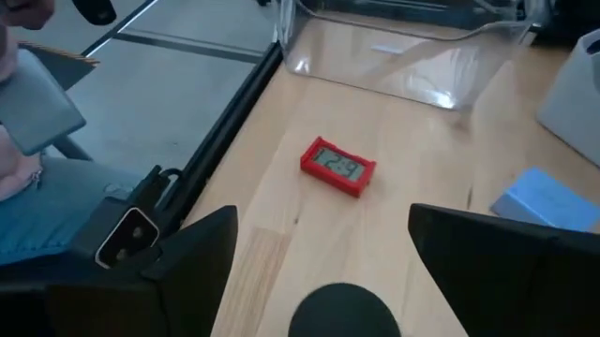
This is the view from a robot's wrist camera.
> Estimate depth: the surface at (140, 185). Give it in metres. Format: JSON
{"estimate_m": 0.24}
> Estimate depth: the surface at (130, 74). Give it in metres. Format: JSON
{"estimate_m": 1.80}
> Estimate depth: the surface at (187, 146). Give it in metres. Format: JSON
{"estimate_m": 1.44}
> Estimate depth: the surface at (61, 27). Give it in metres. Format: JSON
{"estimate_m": 2.17}
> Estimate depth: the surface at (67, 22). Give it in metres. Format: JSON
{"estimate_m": 2.21}
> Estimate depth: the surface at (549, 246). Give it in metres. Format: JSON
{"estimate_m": 0.06}
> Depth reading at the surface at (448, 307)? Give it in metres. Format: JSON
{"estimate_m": 0.22}
